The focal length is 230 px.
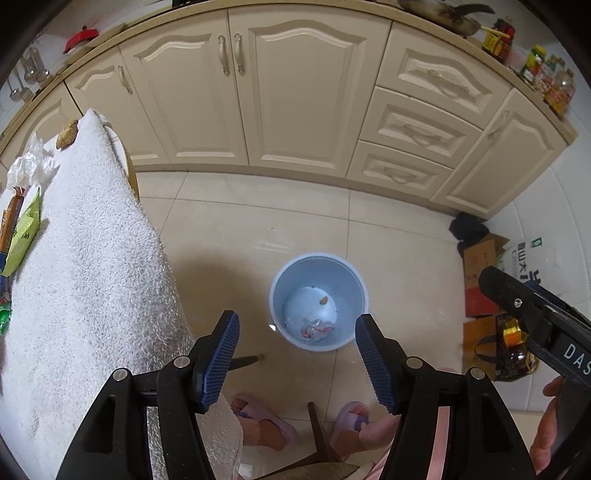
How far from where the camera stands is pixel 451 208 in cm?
82.4

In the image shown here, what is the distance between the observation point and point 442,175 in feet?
2.154

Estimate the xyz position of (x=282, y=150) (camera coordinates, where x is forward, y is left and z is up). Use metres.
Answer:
(0.707, 0.048, 0.351)

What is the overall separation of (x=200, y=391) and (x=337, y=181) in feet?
2.741

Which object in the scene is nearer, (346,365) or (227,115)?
(227,115)

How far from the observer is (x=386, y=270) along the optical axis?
2.648 feet

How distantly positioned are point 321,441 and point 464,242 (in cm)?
97.2

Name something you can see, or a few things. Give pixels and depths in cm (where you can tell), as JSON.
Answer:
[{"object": "green packet", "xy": [24, 230]}, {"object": "light blue trash bin", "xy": [318, 301], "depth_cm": 73.2}, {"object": "towel-covered table", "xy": [85, 266]}, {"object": "crumpled wrapper", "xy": [317, 328], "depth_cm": 70.6}]

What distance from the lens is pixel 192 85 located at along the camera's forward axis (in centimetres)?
46.6

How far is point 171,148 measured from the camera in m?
0.713

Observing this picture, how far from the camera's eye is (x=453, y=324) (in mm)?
737

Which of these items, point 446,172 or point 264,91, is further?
point 446,172

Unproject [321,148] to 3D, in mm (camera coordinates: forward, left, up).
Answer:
(672, -77, 344)

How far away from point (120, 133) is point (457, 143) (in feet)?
3.825

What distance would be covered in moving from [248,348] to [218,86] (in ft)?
2.568

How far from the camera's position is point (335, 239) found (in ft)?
2.767

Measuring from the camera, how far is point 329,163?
2.406ft
